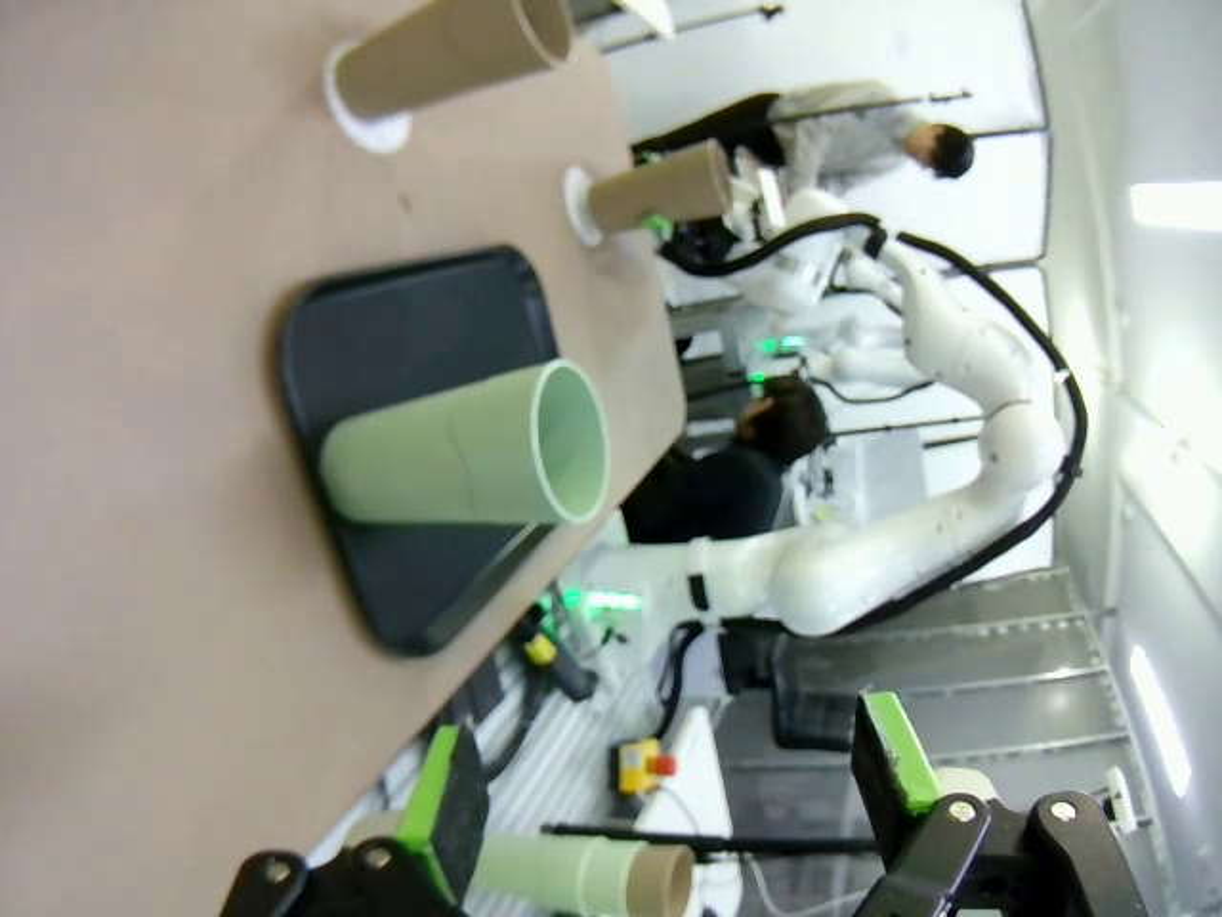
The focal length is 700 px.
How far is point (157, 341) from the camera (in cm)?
30.0
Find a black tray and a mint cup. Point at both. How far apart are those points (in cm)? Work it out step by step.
Black tray: at (388, 335), depth: about 46.6 cm
Mint cup: at (506, 449), depth: about 33.0 cm
Offset across the image: about 13.6 cm
Depth offset = 46.6 - 33.0 = 13.6 cm
Distance = sqrt(offset across the image^2 + depth offset^2) = sqrt(13.6^2 + 13.6^2) = 19.2 cm
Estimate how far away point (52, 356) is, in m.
0.243
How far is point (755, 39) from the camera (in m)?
2.901
